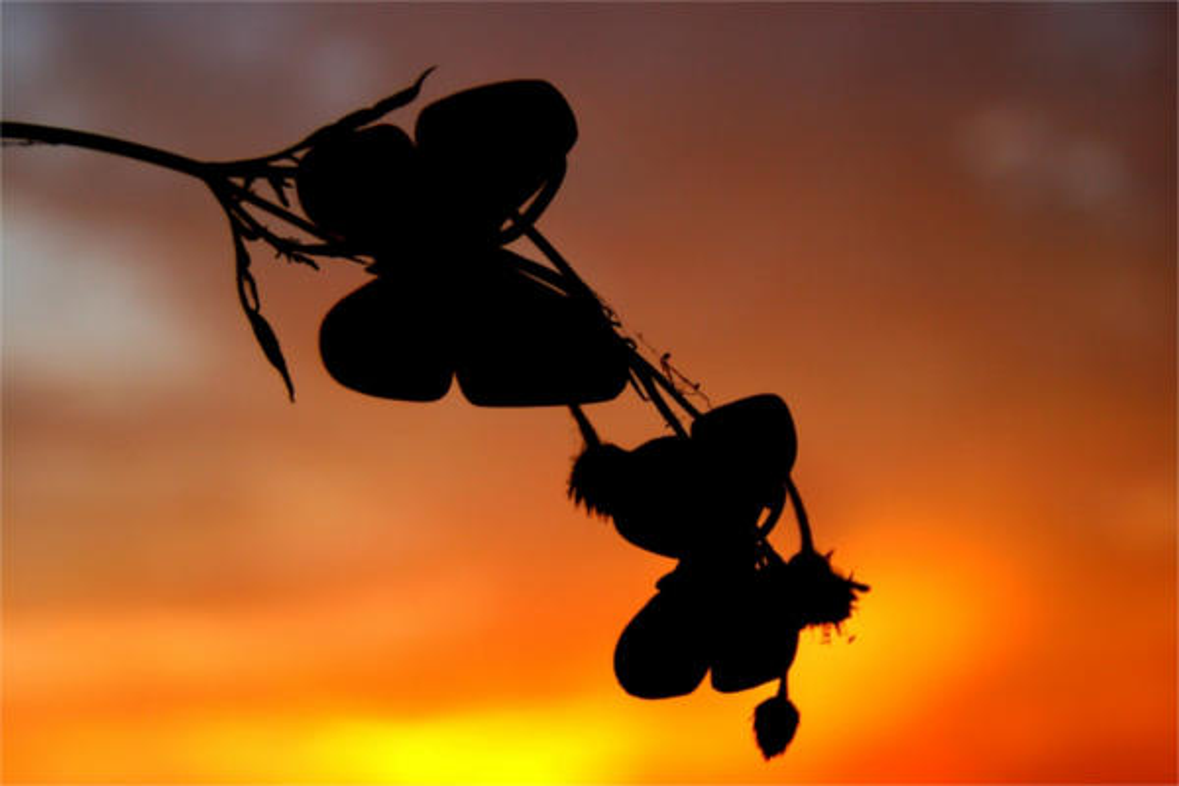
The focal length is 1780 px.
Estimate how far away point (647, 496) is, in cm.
21.7
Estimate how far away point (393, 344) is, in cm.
21.1
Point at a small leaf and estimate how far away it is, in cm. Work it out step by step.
Pixel: (370, 112)
Endpoints: (299, 146), (435, 67)
Size in the image = √((435 - 299)² + (146 - 67)²) = 157 px
Physical size ≈ 1.8 cm
Depth = focal length · physical size / size in the image = 1780 · 1.8 / 157 = 20.4 cm
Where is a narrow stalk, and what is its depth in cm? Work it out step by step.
Pixel: (800, 517)
Endpoints: (788, 476), (812, 553)
Size in the image = √((812 - 788)² + (553 - 476)²) = 81 px
Physical size ≈ 1.1 cm
Depth = focal length · physical size / size in the image = 1780 · 1.1 / 81 = 24.2 cm
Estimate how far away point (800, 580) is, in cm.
23.1
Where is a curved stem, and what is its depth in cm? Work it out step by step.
Pixel: (594, 297)
Endpoints: (517, 215), (692, 417)
Size in the image = √((692 - 517)² + (417 - 215)²) = 267 px
Physical size ≈ 3.2 cm
Depth = focal length · physical size / size in the image = 1780 · 3.2 / 267 = 21.3 cm
